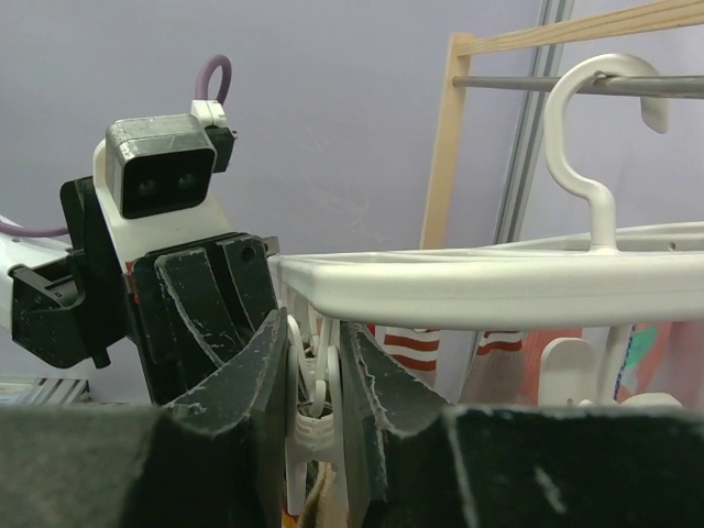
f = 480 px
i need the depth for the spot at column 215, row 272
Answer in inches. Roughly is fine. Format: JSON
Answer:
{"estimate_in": 9}
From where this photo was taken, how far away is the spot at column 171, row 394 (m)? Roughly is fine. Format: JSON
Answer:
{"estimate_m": 0.22}
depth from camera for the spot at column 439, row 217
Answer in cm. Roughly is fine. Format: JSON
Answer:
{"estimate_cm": 57}
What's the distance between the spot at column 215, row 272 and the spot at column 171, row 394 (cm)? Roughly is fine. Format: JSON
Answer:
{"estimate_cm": 6}
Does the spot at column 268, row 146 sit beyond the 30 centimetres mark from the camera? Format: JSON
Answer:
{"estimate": true}
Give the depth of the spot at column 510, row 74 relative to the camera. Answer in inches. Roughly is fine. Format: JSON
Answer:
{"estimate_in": 29}
